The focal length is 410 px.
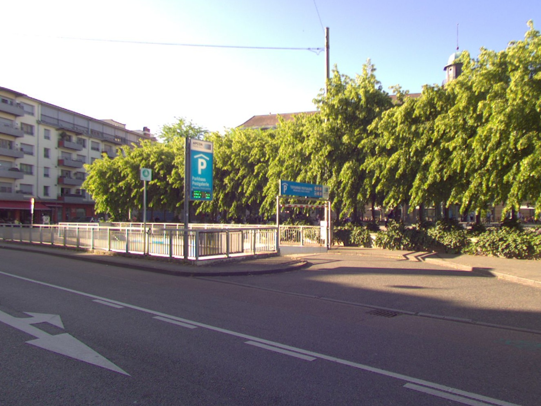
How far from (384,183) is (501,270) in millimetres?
6190

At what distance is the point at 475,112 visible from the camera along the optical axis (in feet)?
46.7

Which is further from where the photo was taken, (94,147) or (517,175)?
(94,147)

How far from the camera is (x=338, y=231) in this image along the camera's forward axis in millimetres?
20524

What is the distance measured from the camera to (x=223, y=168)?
2763 cm

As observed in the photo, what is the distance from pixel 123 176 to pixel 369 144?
23.6 meters

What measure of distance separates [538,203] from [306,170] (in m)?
11.1

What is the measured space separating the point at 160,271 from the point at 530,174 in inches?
454

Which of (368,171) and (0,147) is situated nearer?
(368,171)

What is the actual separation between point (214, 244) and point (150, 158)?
2132cm

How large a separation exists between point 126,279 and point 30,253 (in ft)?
35.6

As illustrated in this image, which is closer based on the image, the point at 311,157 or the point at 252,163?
the point at 311,157

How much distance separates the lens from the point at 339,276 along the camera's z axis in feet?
35.8

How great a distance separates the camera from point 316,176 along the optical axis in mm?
21036

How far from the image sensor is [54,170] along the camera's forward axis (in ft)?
206

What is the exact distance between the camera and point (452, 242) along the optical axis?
15361 millimetres

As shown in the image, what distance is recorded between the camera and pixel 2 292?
27.0 ft

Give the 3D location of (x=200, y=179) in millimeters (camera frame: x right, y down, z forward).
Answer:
(-2355, -764, 13681)

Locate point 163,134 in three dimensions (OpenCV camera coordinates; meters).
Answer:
(-12.85, -8.08, 49.30)

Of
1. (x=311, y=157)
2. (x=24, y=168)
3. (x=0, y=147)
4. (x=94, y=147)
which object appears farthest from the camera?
(x=94, y=147)

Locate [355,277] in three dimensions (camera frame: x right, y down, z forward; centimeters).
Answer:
(223, 190, 1071)

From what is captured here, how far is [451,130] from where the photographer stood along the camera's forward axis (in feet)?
49.8

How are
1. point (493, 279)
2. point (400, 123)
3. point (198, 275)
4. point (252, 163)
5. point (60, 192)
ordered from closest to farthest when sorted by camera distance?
point (493, 279), point (198, 275), point (400, 123), point (252, 163), point (60, 192)
